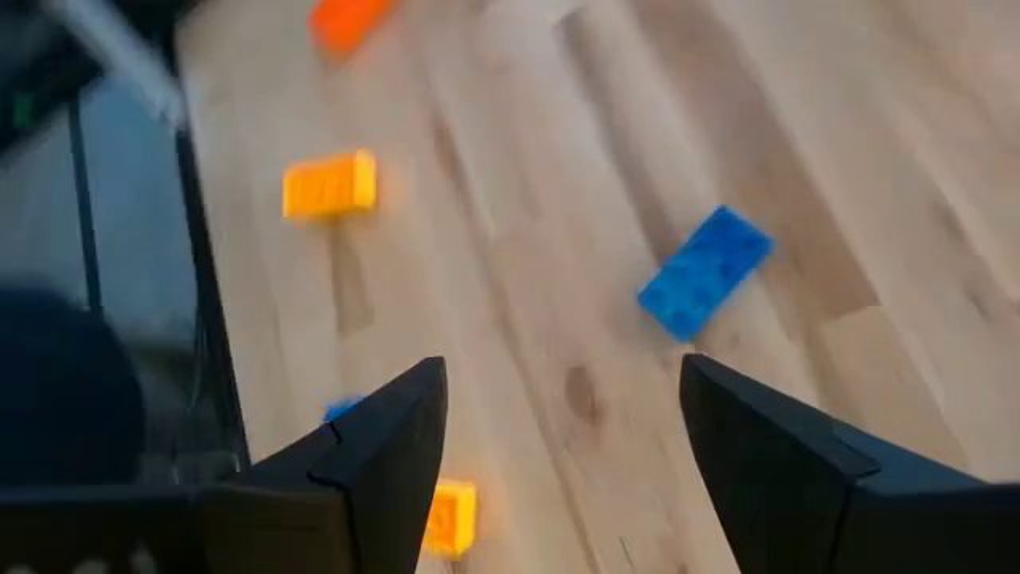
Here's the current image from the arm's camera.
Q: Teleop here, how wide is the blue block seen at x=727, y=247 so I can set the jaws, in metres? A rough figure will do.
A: 0.03 metres.
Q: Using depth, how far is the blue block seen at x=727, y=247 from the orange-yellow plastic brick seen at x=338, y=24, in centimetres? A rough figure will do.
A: 31 centimetres.
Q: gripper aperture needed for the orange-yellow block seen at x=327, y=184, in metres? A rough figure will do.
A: 0.04 metres.
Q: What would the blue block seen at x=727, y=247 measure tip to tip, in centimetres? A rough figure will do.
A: 6 centimetres.
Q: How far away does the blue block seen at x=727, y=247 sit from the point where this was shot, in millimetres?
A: 251 millimetres.
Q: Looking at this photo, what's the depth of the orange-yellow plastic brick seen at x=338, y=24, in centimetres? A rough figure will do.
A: 37 centimetres.
